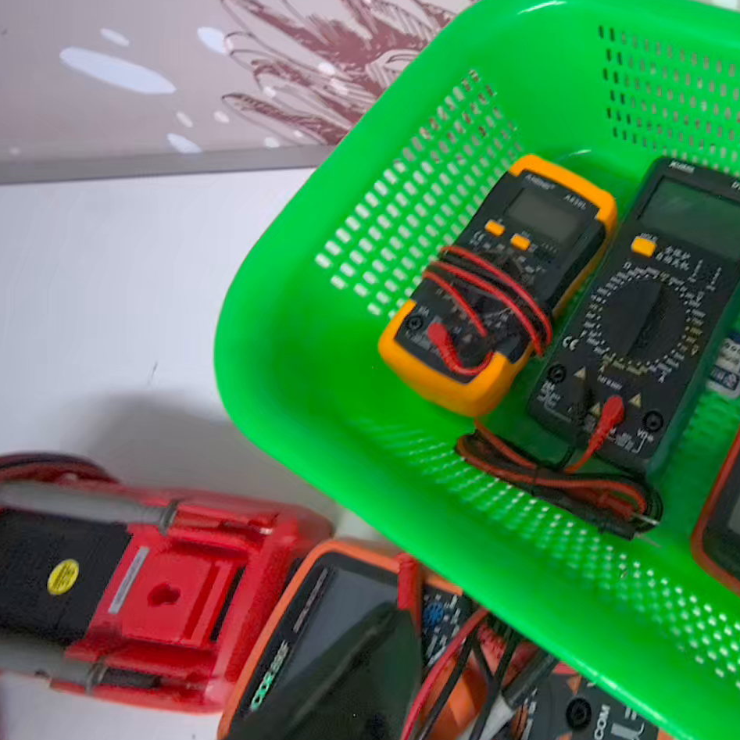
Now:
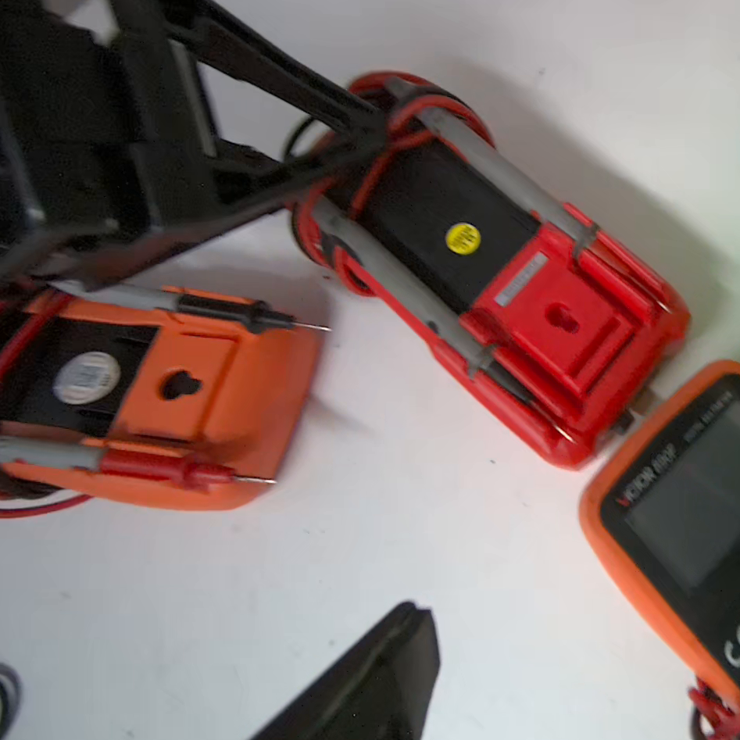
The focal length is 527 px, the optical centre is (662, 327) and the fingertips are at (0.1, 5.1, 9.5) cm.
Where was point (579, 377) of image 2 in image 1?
[195, 633]
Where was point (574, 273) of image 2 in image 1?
[170, 550]
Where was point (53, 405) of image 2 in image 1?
out of view
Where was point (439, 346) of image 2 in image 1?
[58, 685]
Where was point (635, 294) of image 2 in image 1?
[229, 537]
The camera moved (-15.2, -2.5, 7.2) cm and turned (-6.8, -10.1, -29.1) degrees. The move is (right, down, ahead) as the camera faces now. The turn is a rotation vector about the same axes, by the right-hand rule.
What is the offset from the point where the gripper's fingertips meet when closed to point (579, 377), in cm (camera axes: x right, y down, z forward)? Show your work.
Match in image 1: (195, 633)
Lens distortion: small
Corrected for the turn = (195, 633) rotated by (6.8, 10.1, 29.1) degrees = (291, 326)
Shift in x = 291 - 579 = -288 px
Pixels from centre = 291 - 662 = -371 px
Depth = (focal length * move right - pixels from centre * move ahead) / shift = (527 * (-15.2) - (-371) * 7.2) / (-288) = (-8010.4 - (-2671.2)) / (-288) = -5339.2 / (-288) = 18.5 cm
Right of the camera ~ -2.9 cm
Down from the camera ~ 1.6 cm
From the fingertips = (right, down, depth) - fingertips = (-2.9, 1.6, 18.5) - (0.1, 5.1, 9.5) = (-3.0, -3.5, 9.0) cm
Is that point where the fingertips would close? no
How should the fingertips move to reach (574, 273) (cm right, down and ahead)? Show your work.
Match in image 1: (170, 550)
Lens distortion: small
Corrected for the turn = (170, 550) rotated by (6.8, 10.1, 29.1) degrees = (300, 254)
Shift in x = 300 - 574 = -274 px
Pixels from centre = 300 - 662 = -362 px
Depth = (focal length * move right - pixels from centre * move ahead) / shift = (527 * (-15.2) - (-362) * 7.2) / (-274) = (-8010.4 - (-2606.4)) / (-274) = -5404 / (-274) = 19.7 cm
Right of the camera = (x - centre x) * depth / focal length = (574 - 662) * 19.7 / 527 = -3.3 cm
Down from the camera = (y - centre y) * depth / focal length = (273 - 327) * 19.7 / 527 = -2.0 cm
From the fingertips = (right, down, depth) - fingertips = (-3.3, -2.0, 19.7) - (0.1, 5.1, 9.5) = (-3.4, -7.1, 10.2) cm
Is that point where the fingertips would close? no
